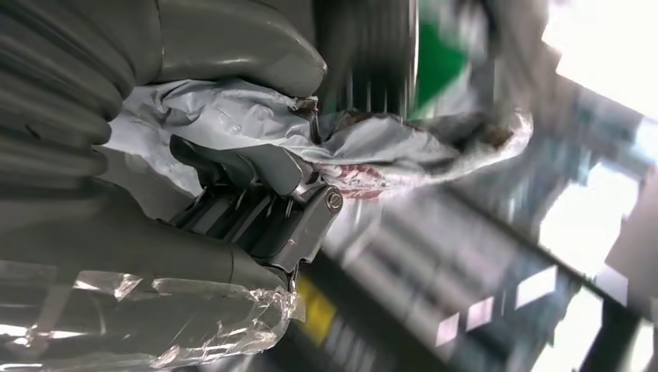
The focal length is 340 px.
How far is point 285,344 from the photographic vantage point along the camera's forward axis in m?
0.396

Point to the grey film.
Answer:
(233, 117)
